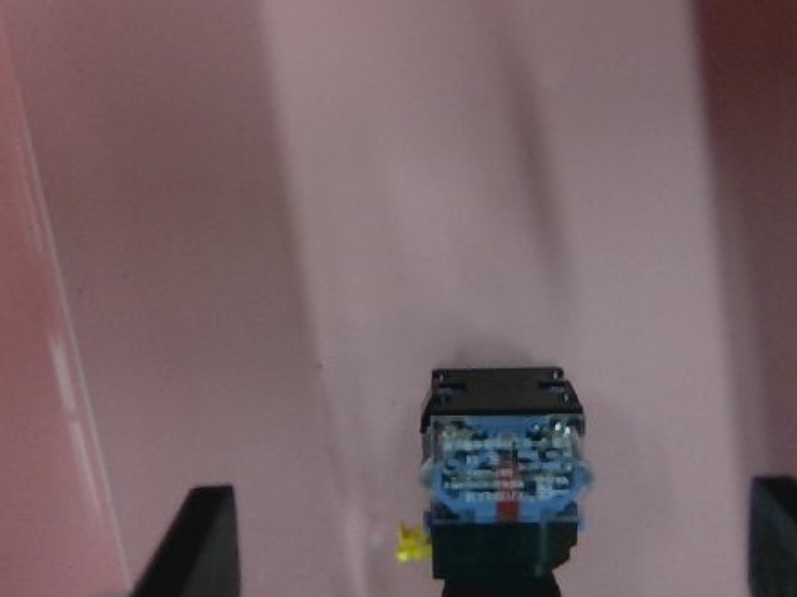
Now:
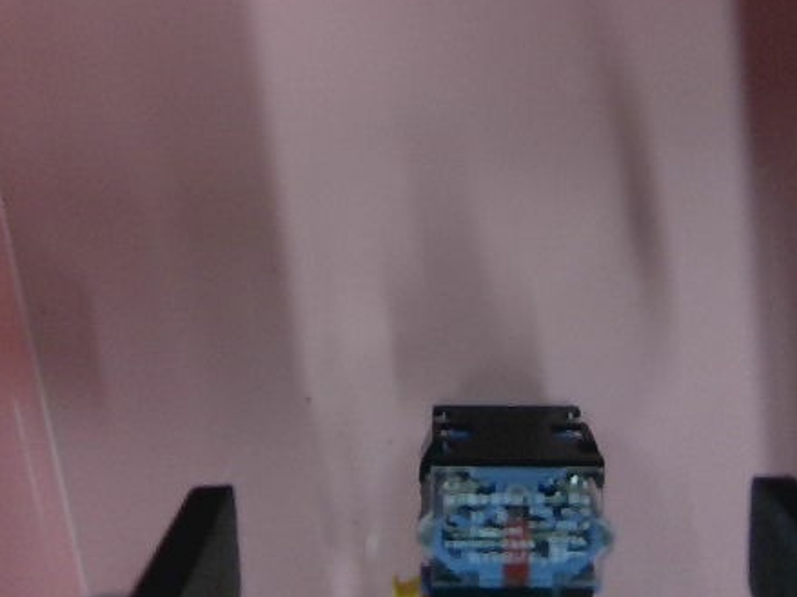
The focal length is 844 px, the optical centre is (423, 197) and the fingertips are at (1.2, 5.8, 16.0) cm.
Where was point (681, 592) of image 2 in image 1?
[659, 534]
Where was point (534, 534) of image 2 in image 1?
[523, 475]
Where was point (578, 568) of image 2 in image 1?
[562, 505]
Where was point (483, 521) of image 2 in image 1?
[477, 464]
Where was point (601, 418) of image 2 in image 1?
[583, 380]
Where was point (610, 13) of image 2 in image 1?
[583, 16]
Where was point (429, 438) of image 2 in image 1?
[428, 396]
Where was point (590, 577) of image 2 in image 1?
[574, 513]
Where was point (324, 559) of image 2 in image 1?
[335, 511]
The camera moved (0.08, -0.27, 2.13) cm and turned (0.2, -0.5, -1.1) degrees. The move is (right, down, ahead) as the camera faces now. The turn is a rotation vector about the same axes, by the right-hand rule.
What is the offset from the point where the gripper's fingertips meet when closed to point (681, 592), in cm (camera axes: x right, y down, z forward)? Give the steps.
Match in image 1: (659, 534)
Lens distortion: small
Without the rotation = (659, 534) rotated by (-0.2, 0.5, 1.1) degrees = (661, 543)
Shift in y = 543 − 592 = -49 px
Pixels from centre = 543 − 197 = 346 px
Depth = (focal length × move down − pixels from centre × move ahead) / shift = (844 × (-0.27) − 346 × 2.13) / (-49) = (-227.88 − 736.98) / (-49) = -964.86 / (-49) = 19.7 cm
Right of the camera = (x − centre x) × depth / focal length = (681 − 423) × 19.7 / 844 = 6.0 cm
Down from the camera = (y − centre y) × depth / focal length = (592 − 197) × 19.7 / 844 = 9.2 cm
From the fingertips = (right, down, depth) − fingertips = (6.0, 9.2, 19.7) − (1.2, 5.8, 16.0) = (4.8, 3.4, 3.7) cm
Between the fingers? no
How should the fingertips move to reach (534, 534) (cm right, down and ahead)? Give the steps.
Match in image 1: (523, 475)
Lens distortion: small
Without the rotation = (523, 475) rotated by (-0.2, 0.5, 1.1) degrees = (525, 481)
Shift in y = 481 − 534 = -53 px
Pixels from centre = 481 − 197 = 284 px
Depth = (focal length × move down − pixels from centre × move ahead) / shift = (844 × (-0.27) − 284 × 2.13) / (-53) = (-227.88 − 604.92) / (-53) = -832.8 / (-53) = 15.7 cm
Right of the camera = (x − centre x) × depth / focal length = (534 − 423) × 15.7 / 844 = 2.1 cm
Down from the camera = (y − centre y) × depth / focal length = (534 − 197) × 15.7 / 844 = 6.3 cm
From the fingertips = (right, down, depth) − fingertips = (2.1, 6.3, 15.7) − (1.2, 5.8, 16.0) = (0.9, 0.5, -0.3) cm
Between the fingers? yes
